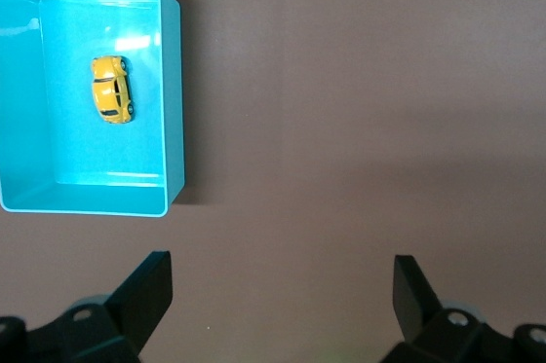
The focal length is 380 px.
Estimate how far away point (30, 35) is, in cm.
56.4
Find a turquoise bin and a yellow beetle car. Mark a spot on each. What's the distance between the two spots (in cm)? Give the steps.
Turquoise bin: at (175, 90), depth: about 56.7 cm
Yellow beetle car: at (112, 89), depth: about 56.5 cm
Difference across the image: about 9.4 cm
Depth difference = 56.7 - 56.5 = 0.2 cm
Straight-line distance = sqrt(difference across the image^2 + depth difference^2) = sqrt(9.4^2 + 0.2^2) = 9.4 cm
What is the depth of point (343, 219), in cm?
62.8
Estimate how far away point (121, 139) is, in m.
0.609
